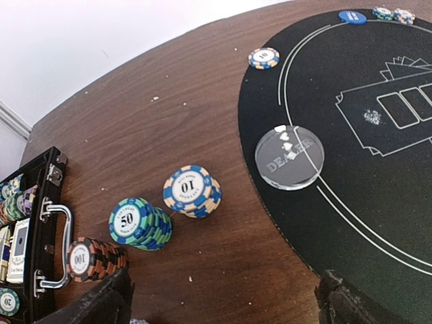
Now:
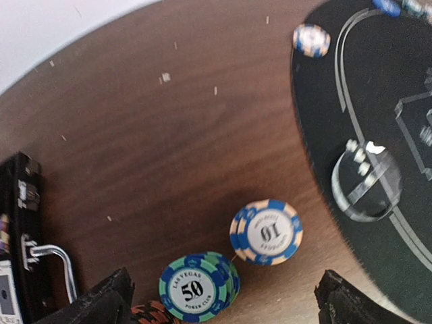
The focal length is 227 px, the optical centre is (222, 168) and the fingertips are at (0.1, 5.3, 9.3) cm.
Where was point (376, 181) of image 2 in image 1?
[299, 154]
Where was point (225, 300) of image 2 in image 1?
[145, 229]
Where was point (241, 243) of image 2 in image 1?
[167, 194]
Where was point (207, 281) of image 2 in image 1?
[136, 213]
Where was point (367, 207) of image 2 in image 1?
[287, 175]
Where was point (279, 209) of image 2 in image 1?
[197, 171]
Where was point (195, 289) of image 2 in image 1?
[128, 219]
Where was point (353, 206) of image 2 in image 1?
[271, 174]
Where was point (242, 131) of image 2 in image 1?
[195, 128]
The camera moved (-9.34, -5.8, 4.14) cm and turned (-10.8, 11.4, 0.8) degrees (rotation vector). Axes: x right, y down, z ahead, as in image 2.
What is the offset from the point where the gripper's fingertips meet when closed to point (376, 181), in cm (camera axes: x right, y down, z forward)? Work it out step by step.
Match in image 1: (299, 154)
Lens distortion: too large to triangulate
Depth by eye ≈ 15.0 cm
Right of the camera ≈ 12.1 cm
Down from the camera ≈ 1.0 cm
Offset = (right, down, depth) - fingertips = (12.1, 1.0, 15.0) - (0.1, 5.3, 9.3) = (12.0, -4.3, 5.7) cm
Between the fingers? no
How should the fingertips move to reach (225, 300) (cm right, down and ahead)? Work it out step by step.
Match in image 1: (145, 229)
Lens distortion: large, but it has little effect on this depth
Corrected for the turn = (145, 229) rotated by (10.8, -11.4, -0.8) degrees = (95, 190)
Disparity in x = 95 - 225 = -130 px
Pixels from centre = 95 - 222 = -127 px
Depth = (focal length · move right - pixels from centre · move ahead) / disparity = (227 · (-9.34) - (-127) · 4.14) / (-130) = (-2120.18 - (-525.78)) / (-130) = -1594.4 / (-130) = 12.3 cm
Right of the camera ≈ 0.2 cm
Down from the camera ≈ 8.1 cm
Offset = (right, down, depth) - fingertips = (0.2, 8.1, 12.3) - (0.1, 5.3, 9.3) = (0.1, 2.8, 3.0) cm
Between the fingers? no
